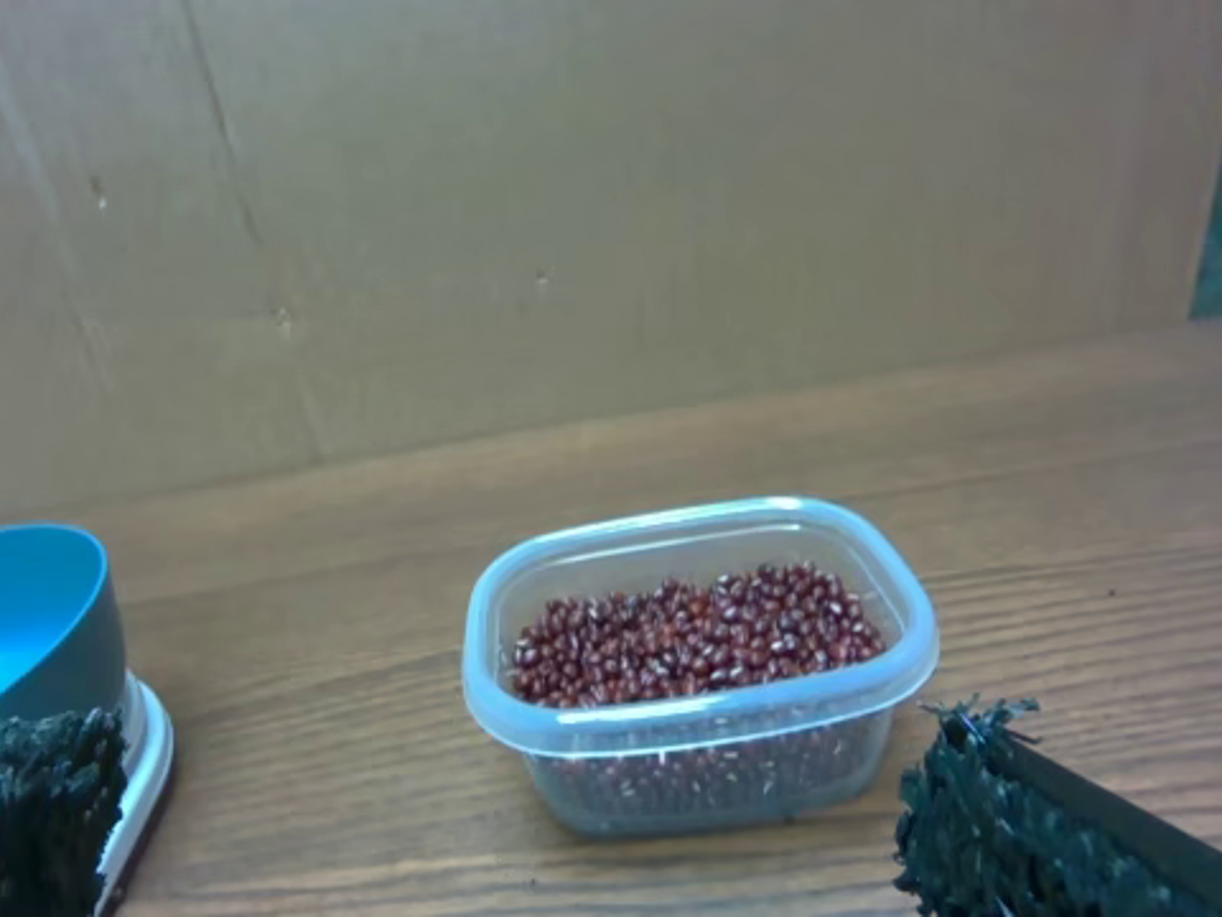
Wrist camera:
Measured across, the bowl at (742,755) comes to 6.0 in.
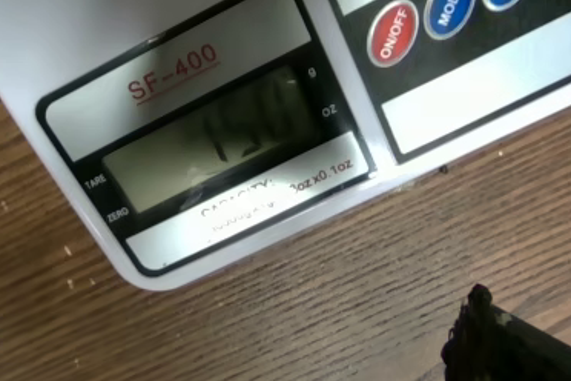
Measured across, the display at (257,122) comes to 0.7 in.
